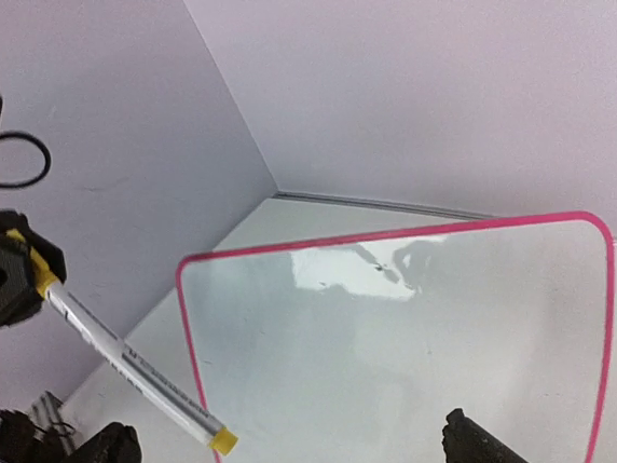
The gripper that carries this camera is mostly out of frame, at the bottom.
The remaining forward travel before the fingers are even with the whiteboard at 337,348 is 5.9 inches.
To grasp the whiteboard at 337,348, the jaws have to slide right.
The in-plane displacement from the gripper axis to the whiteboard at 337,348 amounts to 1.4 inches right and 3.6 inches down.
